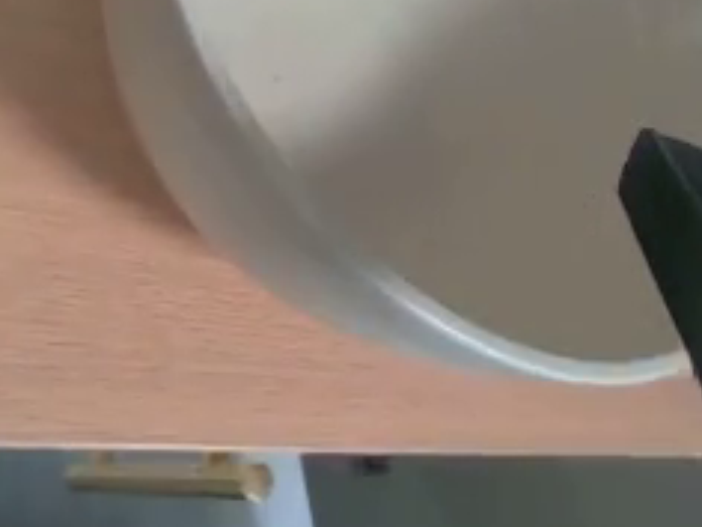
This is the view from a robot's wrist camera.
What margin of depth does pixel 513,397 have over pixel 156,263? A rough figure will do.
2 inches

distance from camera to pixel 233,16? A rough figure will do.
8 inches

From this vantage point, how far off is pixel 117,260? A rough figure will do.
7 inches

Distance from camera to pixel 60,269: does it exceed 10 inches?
no

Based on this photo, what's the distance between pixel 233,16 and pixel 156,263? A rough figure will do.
2 inches

